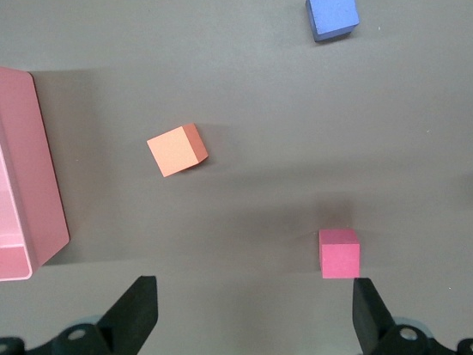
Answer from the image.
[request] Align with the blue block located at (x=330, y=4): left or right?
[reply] Right for the blue block located at (x=330, y=4).
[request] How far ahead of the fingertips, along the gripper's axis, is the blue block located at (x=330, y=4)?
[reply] Roughly 12.0 inches.
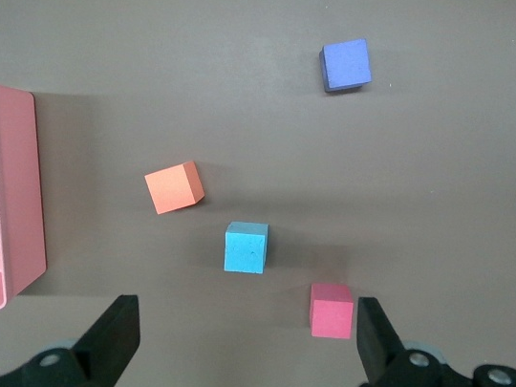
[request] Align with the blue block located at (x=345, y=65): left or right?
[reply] Right for the blue block located at (x=345, y=65).
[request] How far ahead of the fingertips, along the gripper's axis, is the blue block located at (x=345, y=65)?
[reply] Roughly 14.0 inches.
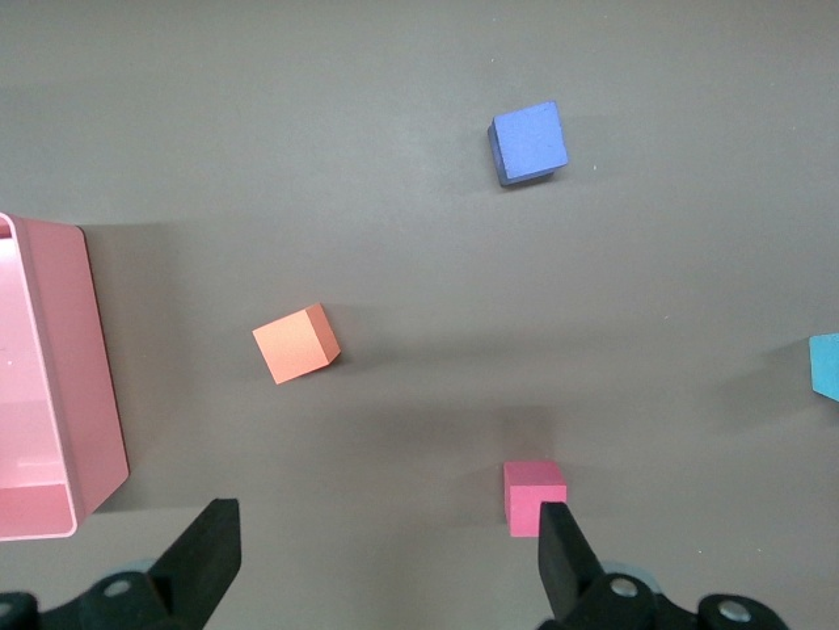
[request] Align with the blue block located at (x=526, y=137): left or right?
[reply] Right for the blue block located at (x=526, y=137).
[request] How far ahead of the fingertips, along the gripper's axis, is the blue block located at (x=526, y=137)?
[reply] Roughly 12.8 inches.
